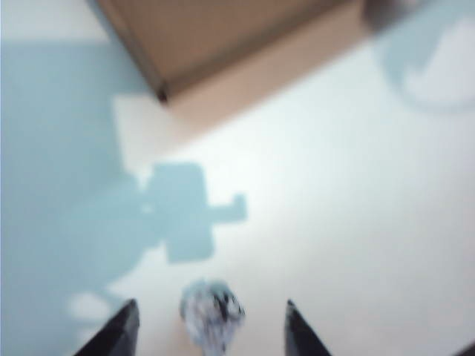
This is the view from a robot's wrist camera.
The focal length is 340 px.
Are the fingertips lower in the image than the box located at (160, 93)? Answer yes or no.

Yes.

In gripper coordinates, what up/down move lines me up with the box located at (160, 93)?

Up by 2.4 centimetres.

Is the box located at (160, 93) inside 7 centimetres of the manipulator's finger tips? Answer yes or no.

No.

